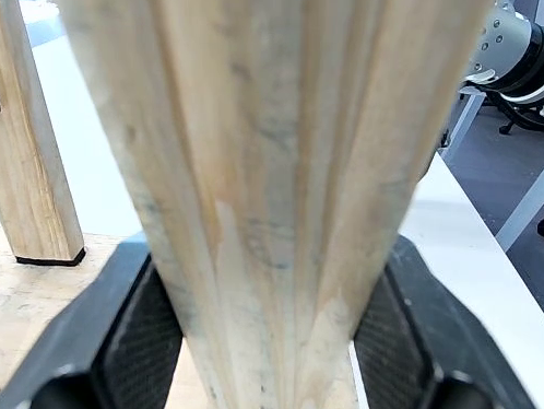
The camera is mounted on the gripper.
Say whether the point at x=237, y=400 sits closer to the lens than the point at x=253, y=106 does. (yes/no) no
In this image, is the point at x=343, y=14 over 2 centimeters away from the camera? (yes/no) yes
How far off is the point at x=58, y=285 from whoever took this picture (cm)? 20.1 centimeters
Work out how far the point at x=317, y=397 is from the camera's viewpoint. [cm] 10.2 centimeters
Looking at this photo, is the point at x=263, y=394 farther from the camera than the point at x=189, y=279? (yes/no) yes
